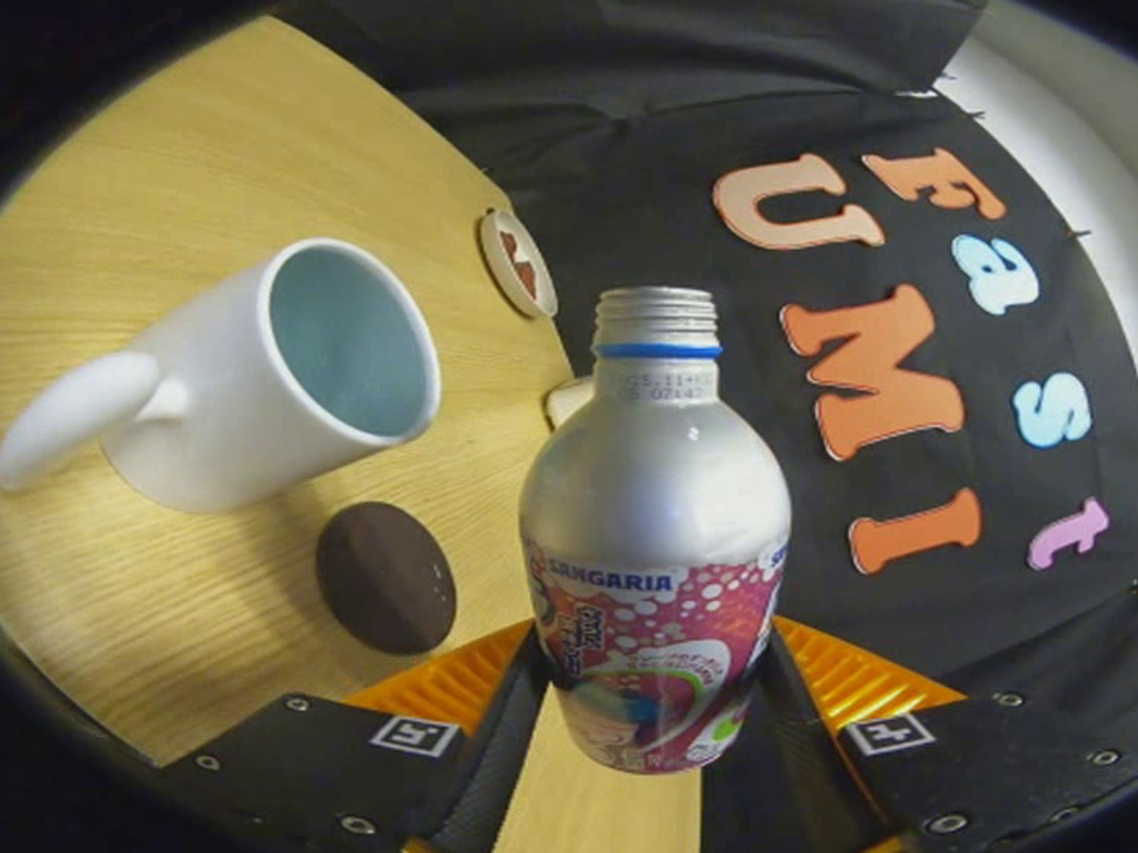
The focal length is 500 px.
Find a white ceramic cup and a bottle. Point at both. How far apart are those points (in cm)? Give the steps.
White ceramic cup: pixel (280, 379), depth ≈ 9.5 cm
Bottle: pixel (658, 499), depth ≈ 10.1 cm
Gap across the image ≈ 9.5 cm
Depth gap = 10.1 - 9.5 = 0.6 cm
Distance = √(gap across the image² + depth gap²) = √(9.5² + 0.6²) = 9.5 cm
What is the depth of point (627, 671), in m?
0.110
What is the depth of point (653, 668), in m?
0.109
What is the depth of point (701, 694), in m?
0.114
